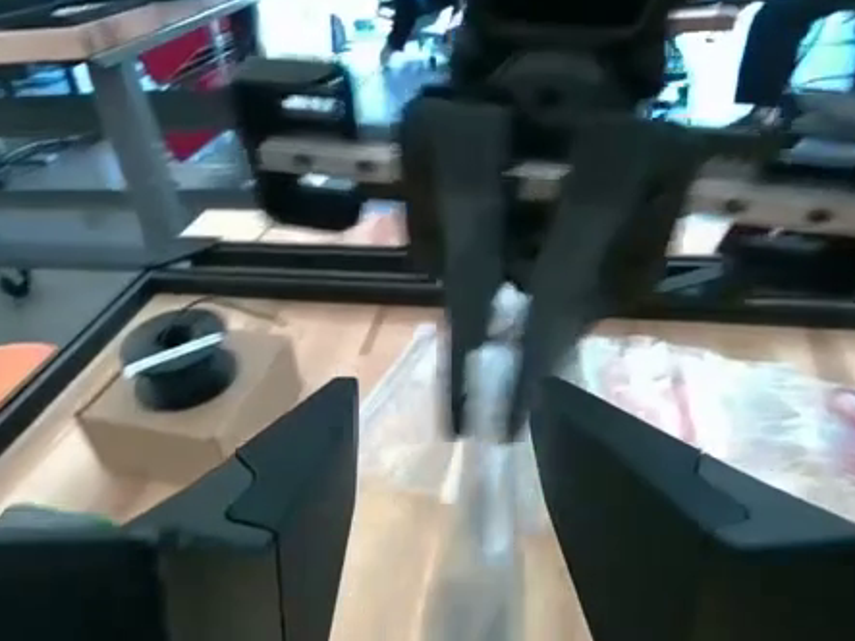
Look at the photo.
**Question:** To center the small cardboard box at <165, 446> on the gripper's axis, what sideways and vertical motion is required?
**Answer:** 0.153 m left, 0.162 m down

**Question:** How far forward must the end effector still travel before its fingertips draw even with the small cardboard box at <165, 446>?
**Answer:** 0.235 m

